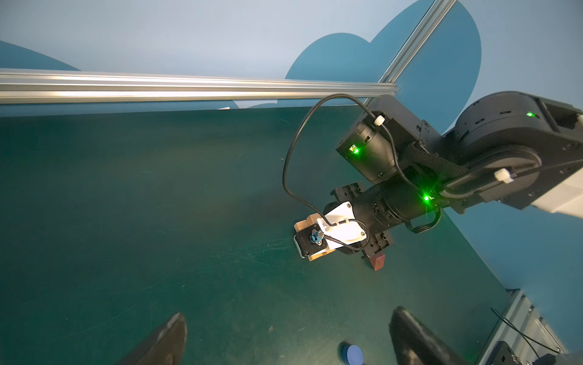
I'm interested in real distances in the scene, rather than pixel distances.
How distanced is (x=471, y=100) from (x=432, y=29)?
0.738 feet

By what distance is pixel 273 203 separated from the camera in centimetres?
42.7

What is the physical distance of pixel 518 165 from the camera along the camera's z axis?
0.150 metres

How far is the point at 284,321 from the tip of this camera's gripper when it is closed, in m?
0.274

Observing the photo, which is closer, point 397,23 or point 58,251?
point 58,251

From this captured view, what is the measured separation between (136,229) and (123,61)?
0.909ft

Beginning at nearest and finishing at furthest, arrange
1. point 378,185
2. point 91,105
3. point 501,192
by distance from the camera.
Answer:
point 501,192, point 378,185, point 91,105

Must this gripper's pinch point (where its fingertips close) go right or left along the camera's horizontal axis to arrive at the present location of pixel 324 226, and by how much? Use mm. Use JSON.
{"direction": "right", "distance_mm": 47}

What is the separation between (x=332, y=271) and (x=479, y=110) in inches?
12.37

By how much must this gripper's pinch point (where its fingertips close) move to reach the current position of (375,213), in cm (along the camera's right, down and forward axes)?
(11.1, -3.7, 16.1)

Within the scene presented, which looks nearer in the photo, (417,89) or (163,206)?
(163,206)

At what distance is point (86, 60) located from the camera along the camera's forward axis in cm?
33.5

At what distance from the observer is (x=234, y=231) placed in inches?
14.61

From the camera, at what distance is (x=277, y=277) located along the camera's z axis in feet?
1.187

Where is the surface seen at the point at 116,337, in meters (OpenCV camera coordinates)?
(-0.215, 0.158, 0.256)

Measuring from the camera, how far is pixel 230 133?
0.472m

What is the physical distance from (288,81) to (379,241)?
40.7cm

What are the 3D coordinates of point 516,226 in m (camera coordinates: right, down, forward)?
(0.605, 0.057, 0.538)

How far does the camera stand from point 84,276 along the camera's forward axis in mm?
271

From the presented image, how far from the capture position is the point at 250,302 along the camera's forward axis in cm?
32.9

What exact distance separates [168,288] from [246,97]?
37.5 centimetres

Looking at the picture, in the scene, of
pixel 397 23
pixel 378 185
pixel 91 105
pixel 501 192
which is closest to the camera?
pixel 501 192

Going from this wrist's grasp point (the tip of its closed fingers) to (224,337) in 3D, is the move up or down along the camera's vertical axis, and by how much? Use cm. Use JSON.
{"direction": "down", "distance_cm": 13.1}

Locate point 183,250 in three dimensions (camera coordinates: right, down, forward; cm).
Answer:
(-16.6, 7.1, 32.7)

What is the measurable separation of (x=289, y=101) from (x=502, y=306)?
0.774 m

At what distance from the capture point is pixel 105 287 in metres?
0.273

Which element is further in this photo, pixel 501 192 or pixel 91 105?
pixel 91 105
